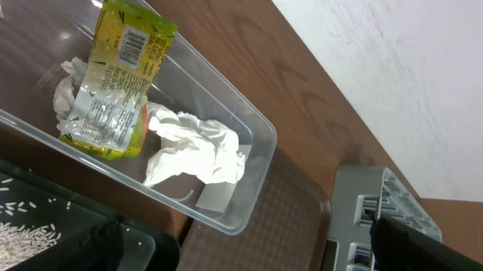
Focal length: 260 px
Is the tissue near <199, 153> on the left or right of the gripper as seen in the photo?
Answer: Left.
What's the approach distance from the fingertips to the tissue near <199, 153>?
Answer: 17.9 cm.
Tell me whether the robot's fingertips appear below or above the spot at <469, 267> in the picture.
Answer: Above.
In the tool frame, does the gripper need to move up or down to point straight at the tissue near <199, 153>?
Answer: Down.
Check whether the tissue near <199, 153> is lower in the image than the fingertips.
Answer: No.
